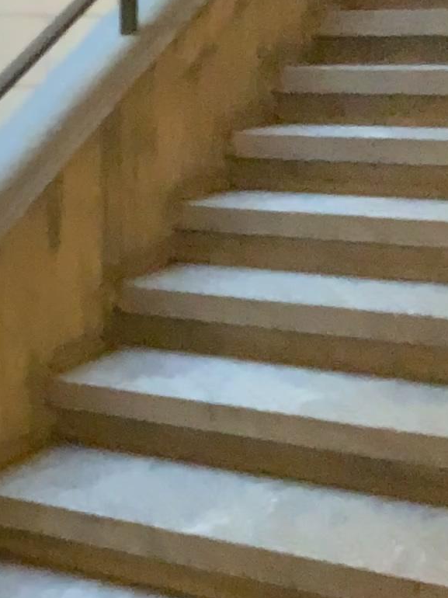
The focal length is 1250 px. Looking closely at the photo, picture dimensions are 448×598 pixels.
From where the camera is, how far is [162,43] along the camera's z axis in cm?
317

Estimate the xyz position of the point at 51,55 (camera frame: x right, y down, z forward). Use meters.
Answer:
(-0.39, -0.54, 2.84)

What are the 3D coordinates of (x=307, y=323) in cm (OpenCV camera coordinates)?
(19, 6, 289)

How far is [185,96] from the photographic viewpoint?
327 centimetres

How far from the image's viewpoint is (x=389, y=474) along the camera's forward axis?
7.99 feet

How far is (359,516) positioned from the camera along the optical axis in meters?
2.34

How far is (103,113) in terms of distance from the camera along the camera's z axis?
9.64ft

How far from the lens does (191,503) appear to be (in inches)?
94.9

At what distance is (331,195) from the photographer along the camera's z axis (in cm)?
325

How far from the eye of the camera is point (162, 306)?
3032 millimetres

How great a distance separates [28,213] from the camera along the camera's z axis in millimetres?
2645
